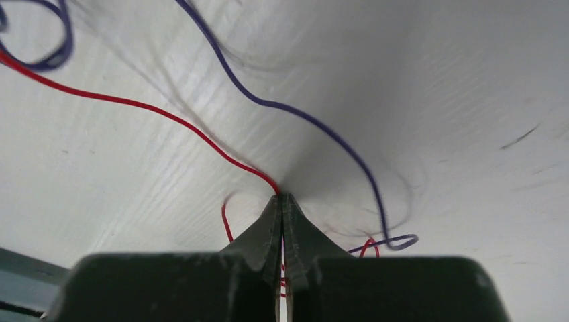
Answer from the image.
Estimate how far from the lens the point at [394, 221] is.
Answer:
Looks like 5.9 inches.
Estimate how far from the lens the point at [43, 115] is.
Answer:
Looks like 5.0 inches.
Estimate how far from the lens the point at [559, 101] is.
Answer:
Looks like 3.3 inches.
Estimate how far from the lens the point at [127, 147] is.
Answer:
Looks like 5.3 inches.
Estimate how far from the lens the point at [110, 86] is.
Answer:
Looks like 4.3 inches.
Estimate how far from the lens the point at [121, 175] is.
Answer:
Looks like 6.2 inches.
